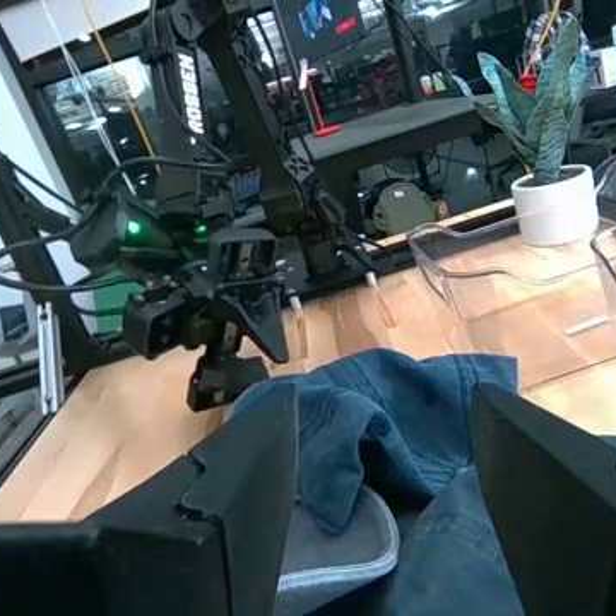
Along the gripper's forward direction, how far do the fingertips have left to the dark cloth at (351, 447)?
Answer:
14.6 cm forward.
